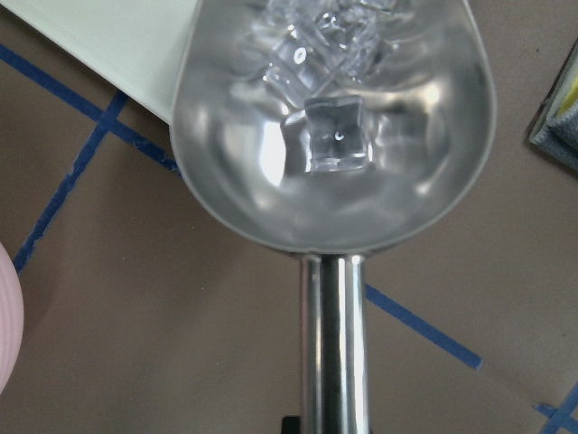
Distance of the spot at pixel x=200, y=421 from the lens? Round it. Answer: The camera is 31 centimetres from the spot at pixel x=200, y=421.
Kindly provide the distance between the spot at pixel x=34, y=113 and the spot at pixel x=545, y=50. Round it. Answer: The distance is about 37 centimetres.
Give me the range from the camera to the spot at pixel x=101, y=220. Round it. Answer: About 31 centimetres.
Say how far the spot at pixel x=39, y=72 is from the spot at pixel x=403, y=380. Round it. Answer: It's about 35 centimetres.
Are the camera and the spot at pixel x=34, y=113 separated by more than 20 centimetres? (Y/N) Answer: Y
